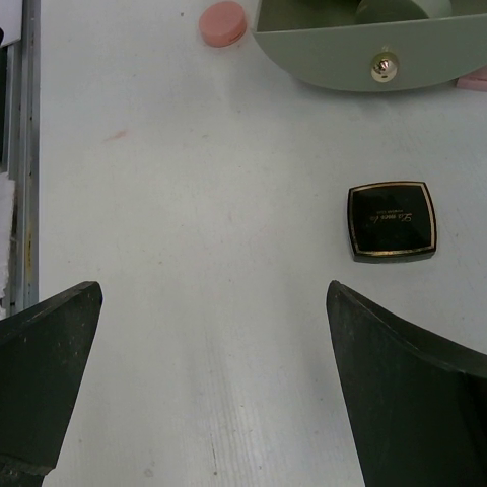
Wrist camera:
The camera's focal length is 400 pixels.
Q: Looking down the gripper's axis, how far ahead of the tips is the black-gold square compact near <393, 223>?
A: Around 0.137 m forward.
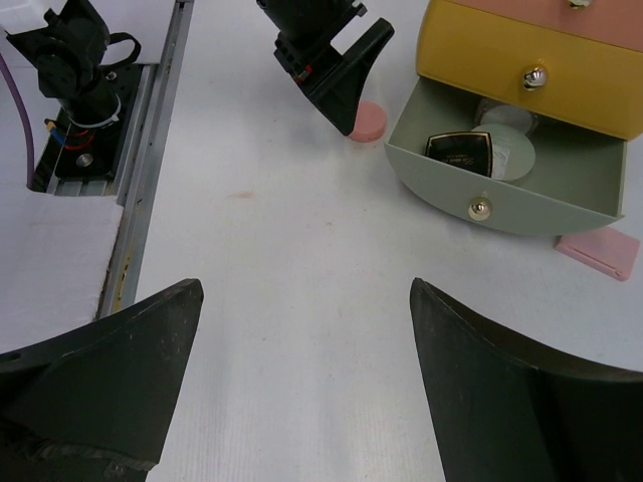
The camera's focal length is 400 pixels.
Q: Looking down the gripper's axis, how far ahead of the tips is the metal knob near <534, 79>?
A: Around 0.256 m forward.
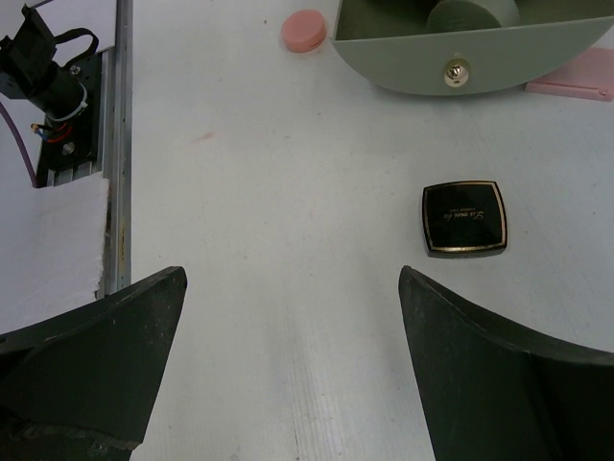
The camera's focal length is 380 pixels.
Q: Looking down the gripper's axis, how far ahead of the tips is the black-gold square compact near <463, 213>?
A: Around 0.137 m forward.
